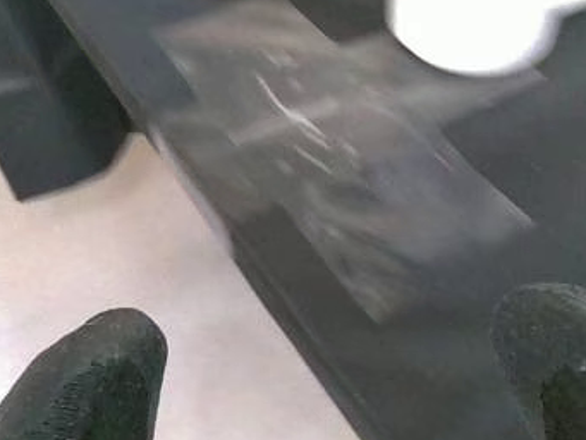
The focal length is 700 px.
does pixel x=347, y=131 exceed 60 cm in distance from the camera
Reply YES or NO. NO
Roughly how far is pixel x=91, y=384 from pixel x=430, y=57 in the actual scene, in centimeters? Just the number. 24.1
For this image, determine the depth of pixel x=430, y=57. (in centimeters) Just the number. 28.9
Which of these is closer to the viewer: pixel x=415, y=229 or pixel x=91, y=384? pixel x=91, y=384
